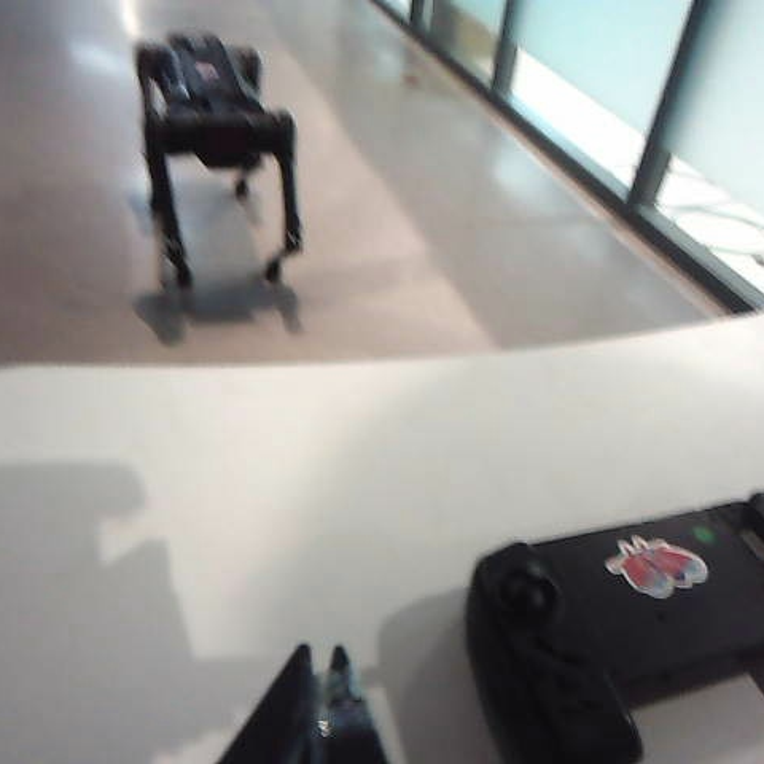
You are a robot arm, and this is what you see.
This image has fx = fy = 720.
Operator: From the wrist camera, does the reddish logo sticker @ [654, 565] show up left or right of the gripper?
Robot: Right, I think.
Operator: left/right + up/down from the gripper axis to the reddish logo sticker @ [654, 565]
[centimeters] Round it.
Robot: It's 14 cm to the right and 18 cm down in the gripper's frame.
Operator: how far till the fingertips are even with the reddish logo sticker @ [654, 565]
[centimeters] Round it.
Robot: Estimated 21 cm.
